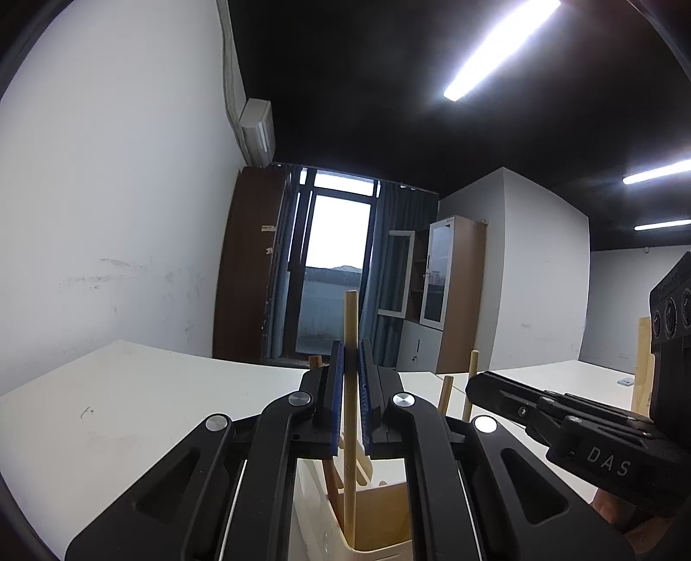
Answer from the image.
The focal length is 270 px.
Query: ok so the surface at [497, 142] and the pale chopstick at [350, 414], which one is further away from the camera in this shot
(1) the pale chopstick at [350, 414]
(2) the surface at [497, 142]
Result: (2)
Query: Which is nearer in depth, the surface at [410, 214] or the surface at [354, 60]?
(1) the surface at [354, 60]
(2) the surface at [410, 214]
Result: (1)
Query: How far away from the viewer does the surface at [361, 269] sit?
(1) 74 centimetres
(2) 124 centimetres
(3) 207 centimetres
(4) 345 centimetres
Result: (4)
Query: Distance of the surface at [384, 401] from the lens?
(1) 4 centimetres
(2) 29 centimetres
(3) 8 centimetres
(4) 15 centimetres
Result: (3)
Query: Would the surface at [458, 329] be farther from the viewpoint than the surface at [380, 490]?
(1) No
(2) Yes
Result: (2)
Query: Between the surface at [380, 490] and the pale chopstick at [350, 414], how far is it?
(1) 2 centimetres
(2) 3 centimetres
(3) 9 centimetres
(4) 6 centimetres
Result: (3)
